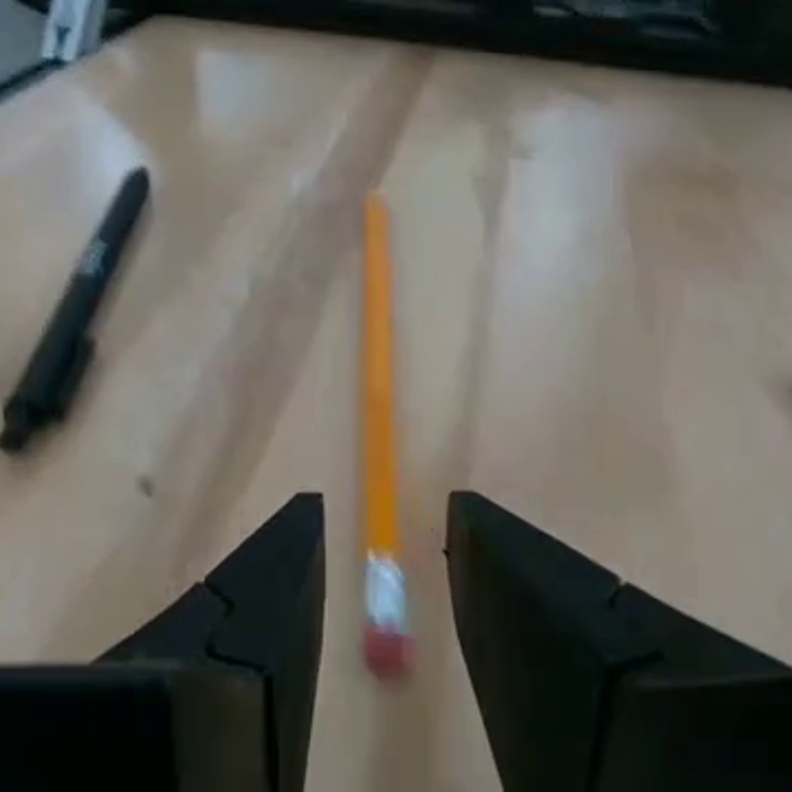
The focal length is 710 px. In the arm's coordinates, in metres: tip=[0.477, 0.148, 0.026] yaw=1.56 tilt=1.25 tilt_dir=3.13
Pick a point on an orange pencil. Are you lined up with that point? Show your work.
Orange pencil: pixel (386, 597)
Going straight down, the gripper lands at: (368, 630)
Gap right in the picture ≈ 0.003 m
Gap up in the picture ≈ 0.006 m
Picture right, in the arm's axes = (cos(yaw), sin(yaw)) = (cos(1.56), sin(1.56)) = (0.011, 1.000)
Picture up, in the arm's axes = (-sin(yaw), cos(yaw)) = (-1.000, 0.011)
Move = gap right × picture right + gap up × picture up = 0.003 × (0.011, 1.000) + 0.006 × (-1.000, 0.011) = (-0.006, 0.003) m
New position = tip + move = (0.477, 0.148) + (-0.006, 0.003) = (0.471, 0.151) m
Distance to move = √((-0.006)² + 0.003²) = 0.007 m
Lined up (within 0.02 m)? 0.007 < 0.02, so yes
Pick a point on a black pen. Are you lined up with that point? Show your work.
Black pen: pixel (38, 403)
Going straight down, the gripper lands at: (368, 630)
Gap right in the picture ≈ -0.074 m
Gap up in the picture ≈ 0.053 m
Picture right, in the arm's axes = (cos(yaw), sin(yaw)) = (cos(1.56), sin(1.56)) = (0.011, 1.000)
Picture up, in the arm's axes = (-sin(yaw), cos(yaw)) = (-1.000, 0.011)
Move = gap right × picture right + gap up × picture up = -0.074 × (0.011, 1.000) + 0.053 × (-1.000, 0.011) = (-0.054, -0.073) m
New position = tip + move = (0.477, 0.148) + (-0.054, -0.073) = (0.423, 0.075) m
Distance to move = √((-0.054)² + (-0.073)²) = 0.091 m
Lined up (within 0.02 m)? 0.091 ≥ 0.02, so no
